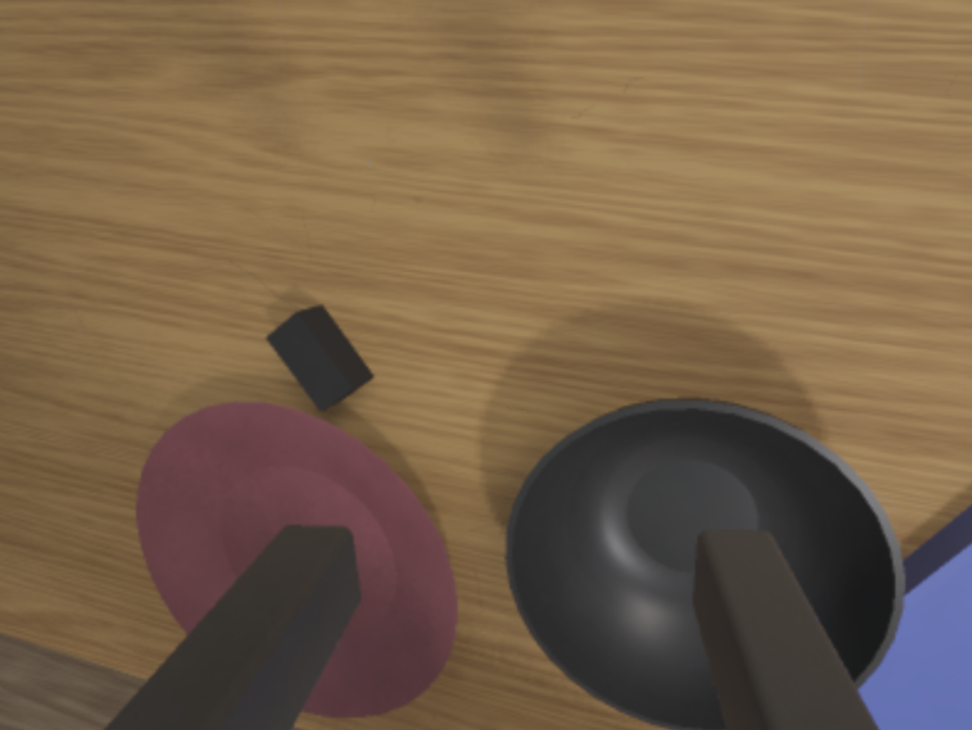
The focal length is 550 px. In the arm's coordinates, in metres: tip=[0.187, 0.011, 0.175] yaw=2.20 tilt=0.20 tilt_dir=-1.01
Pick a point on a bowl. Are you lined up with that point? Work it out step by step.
Bowl: pixel (639, 545)
Spot straight below the gripper: (626, 352)
Gap right in the image ≈ 0.008 m
Gap up in the image ≈ -0.094 m
Image right, in the arm's axes = (cos(yaw), sin(yaw)) = (cos(2.20), sin(2.20)) = (-0.589, 0.808)
Image up, in the arm's axes = (-sin(yaw), cos(yaw)) = (-0.808, -0.589)
Move = gap right × image right + gap up × image up = 0.008 × (-0.589, 0.808) + (-0.094) × (-0.808, -0.589) = (0.071, 0.062) m
New position = tip + move = (0.187, 0.011) + (0.071, 0.062) = (0.258, 0.073) m
Length of the move = √(0.071² + 0.062²) = 0.094 m
Lined up (within 0.02 m)? 0.094 ≥ 0.02, so no
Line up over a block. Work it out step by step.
Block: pixel (320, 357)
Spot straight below the gripper: (626, 352)
Gap right in the image ≈ -0.142 m
Gap up in the image ≈ -0.005 m
Image right, in the arm's axes = (cos(yaw), sin(yaw)) = (cos(2.20), sin(2.20)) = (-0.589, 0.808)
Image up, in the arm's axes = (-sin(yaw), cos(yaw)) = (-0.808, -0.589)
Move = gap right × image right + gap up × image up = -0.142 × (-0.589, 0.808) + (-0.005) × (-0.808, -0.589) = (0.088, -0.112) m
New position = tip + move = (0.187, 0.011) + (0.088, -0.112) = (0.275, -0.101) m
Length of the move = √(0.088² + (-0.112)²) = 0.142 m
Lined up to begin with (within 0.02 m)? 0.142 ≥ 0.02, so no
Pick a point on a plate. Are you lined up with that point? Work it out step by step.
Plate: pixel (300, 476)
Spot straight below the gripper: (626, 352)
Gap right in the image ≈ -0.177 m
Gap up in the image ≈ -0.078 m
Image right, in the arm's axes = (cos(yaw), sin(yaw)) = (cos(2.20), sin(2.20)) = (-0.589, 0.808)
Image up, in the arm's axes = (-sin(yaw), cos(yaw)) = (-0.808, -0.589)
Move = gap right × image right + gap up × image up = -0.177 × (-0.589, 0.808) + (-0.078) × (-0.808, -0.589) = (0.167, -0.097) m
New position = tip + move = (0.187, 0.011) + (0.167, -0.097) = (0.354, -0.086) m
Length of the move = √(0.167² + (-0.097)²) = 0.193 m
Lined up (within 0.02 m)? 0.193 ≥ 0.02, so no
